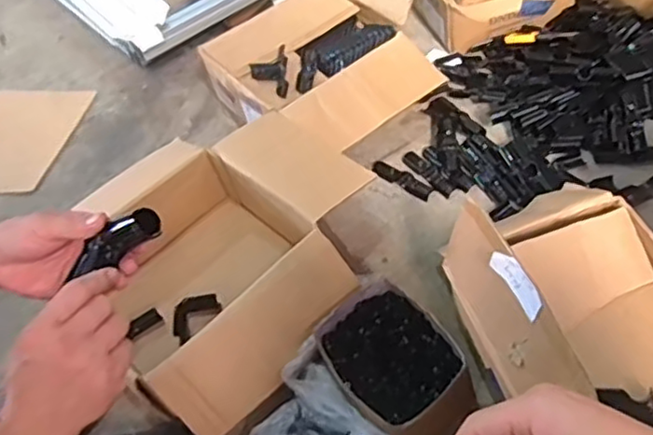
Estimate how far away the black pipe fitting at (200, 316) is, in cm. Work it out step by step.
Edges: (172, 333), (216, 294)
Actual span ≈ 9.3 cm
Span in pixels = √((216 - 172)² + (333 - 294)²) = 59 px
Focal length ≈ 650 px
Distance from the camera = focal length · actual span / span in pixels = 650 · 9.3 / 59 = 102.5 cm
